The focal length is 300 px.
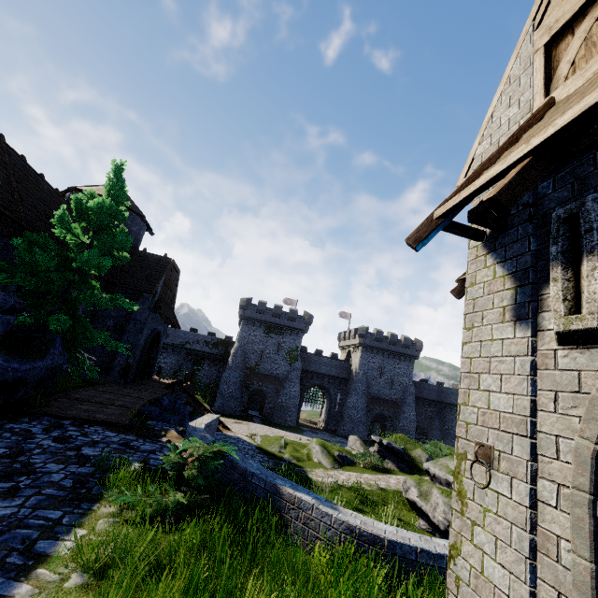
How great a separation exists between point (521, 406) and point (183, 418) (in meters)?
17.0

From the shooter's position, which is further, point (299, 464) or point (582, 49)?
point (299, 464)

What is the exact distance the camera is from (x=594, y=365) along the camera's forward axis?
7.82ft

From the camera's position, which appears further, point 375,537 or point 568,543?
point 375,537

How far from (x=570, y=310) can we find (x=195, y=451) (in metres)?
5.68

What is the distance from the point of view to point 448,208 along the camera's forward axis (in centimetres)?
342

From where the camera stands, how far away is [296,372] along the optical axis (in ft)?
152

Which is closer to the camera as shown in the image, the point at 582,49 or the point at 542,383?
the point at 542,383

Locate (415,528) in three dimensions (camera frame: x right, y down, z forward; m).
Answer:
(4.45, 8.77, 11.43)

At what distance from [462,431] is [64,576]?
15.8 feet

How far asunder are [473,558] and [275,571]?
239 cm

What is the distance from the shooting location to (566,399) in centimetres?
252

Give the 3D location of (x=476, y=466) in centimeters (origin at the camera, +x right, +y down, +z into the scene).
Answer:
(187, 177, 316)

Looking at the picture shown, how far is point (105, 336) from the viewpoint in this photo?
1123cm

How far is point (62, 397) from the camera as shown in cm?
1134

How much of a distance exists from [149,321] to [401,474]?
18553 millimetres

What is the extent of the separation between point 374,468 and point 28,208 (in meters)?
21.2

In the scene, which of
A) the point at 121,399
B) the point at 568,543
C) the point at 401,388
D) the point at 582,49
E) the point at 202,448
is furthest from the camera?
the point at 401,388

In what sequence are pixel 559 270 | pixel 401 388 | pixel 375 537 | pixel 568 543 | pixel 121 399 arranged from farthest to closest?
pixel 401 388, pixel 121 399, pixel 375 537, pixel 559 270, pixel 568 543

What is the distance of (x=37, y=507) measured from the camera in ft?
14.6

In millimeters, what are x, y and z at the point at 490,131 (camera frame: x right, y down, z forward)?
(2738, -2404, 4285)

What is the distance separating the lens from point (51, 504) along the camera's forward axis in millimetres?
4613

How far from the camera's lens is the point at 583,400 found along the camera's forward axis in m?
2.40
